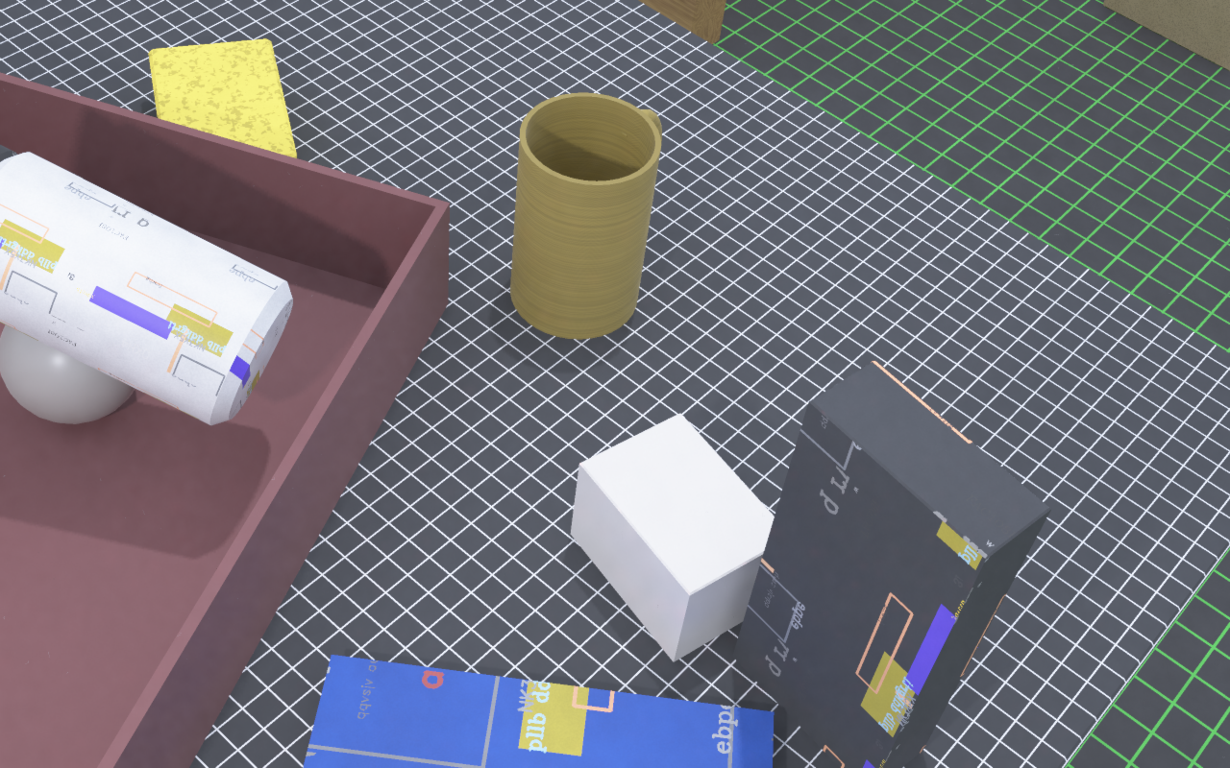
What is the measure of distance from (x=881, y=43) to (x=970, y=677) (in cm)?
181.9

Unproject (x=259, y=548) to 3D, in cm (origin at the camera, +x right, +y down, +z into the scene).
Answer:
(-15.2, 7.1, 64.2)

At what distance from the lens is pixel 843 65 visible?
91.49 inches

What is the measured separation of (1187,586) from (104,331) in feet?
1.743

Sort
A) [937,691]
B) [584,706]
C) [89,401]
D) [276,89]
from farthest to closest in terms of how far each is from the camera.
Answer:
[276,89] → [89,401] → [584,706] → [937,691]

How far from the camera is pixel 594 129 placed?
796 mm

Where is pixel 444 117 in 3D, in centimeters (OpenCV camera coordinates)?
(-10.6, -16.6, 93.1)

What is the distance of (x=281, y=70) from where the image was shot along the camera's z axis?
94.6 centimetres

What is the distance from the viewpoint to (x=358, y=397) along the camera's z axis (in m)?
0.717

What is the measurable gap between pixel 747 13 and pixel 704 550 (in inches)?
73.07

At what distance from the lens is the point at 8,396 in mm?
753

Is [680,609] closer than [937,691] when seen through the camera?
No

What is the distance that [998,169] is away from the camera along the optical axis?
2.195 meters

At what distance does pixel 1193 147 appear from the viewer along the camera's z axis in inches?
89.51

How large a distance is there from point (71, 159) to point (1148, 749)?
1259mm

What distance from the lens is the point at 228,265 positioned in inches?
26.20

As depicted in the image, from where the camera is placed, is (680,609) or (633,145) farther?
(633,145)
